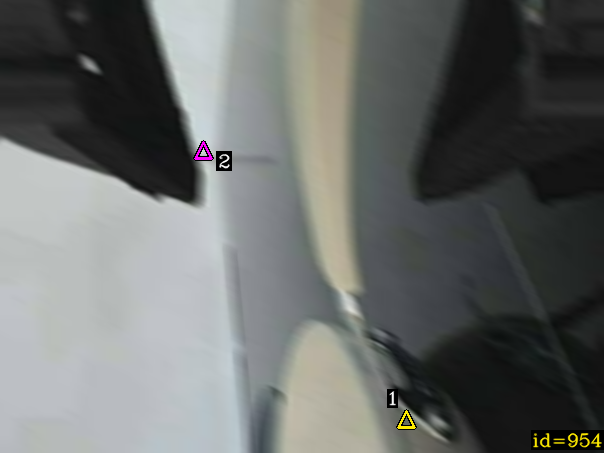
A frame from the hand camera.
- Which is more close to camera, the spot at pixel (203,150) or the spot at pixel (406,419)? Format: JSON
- {"value": "spot at pixel (406,419)"}
